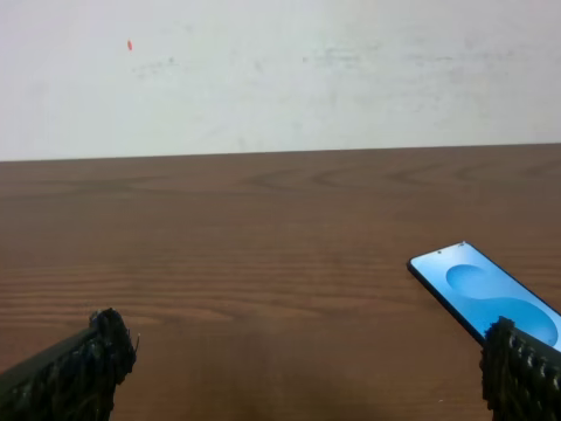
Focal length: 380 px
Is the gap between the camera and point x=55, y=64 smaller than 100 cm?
yes

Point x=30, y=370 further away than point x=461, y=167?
no

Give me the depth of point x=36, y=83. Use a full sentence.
In camera coordinates, point x=36, y=83 has a depth of 55.2 cm.

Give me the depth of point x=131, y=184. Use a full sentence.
The distance between the lens and point x=131, y=184 is 53.6 cm.

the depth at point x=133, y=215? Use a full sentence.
The depth of point x=133, y=215 is 46.7 cm.

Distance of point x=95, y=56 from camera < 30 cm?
no

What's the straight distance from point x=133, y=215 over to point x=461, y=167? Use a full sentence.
Point x=133, y=215 and point x=461, y=167 are 45.0 cm apart.

